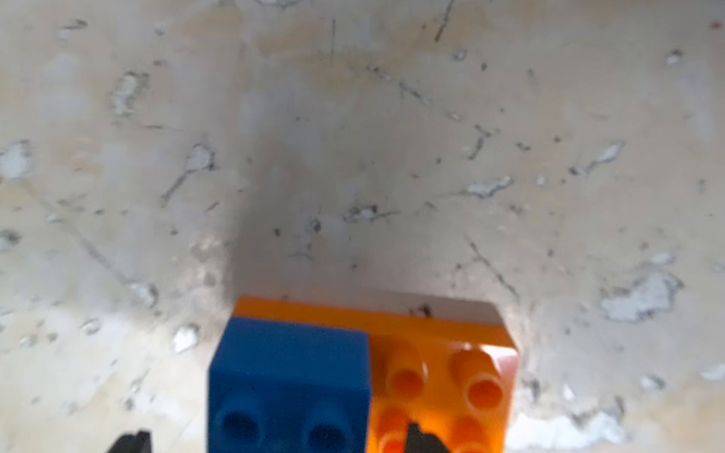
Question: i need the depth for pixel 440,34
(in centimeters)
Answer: 11.1 cm

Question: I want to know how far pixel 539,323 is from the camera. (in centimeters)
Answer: 13.2 cm

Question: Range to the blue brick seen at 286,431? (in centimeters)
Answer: 9.5 cm

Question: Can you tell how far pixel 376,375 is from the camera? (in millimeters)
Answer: 116 mm

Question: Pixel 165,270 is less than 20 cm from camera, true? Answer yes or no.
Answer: yes

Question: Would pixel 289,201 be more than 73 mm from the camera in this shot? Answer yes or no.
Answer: yes

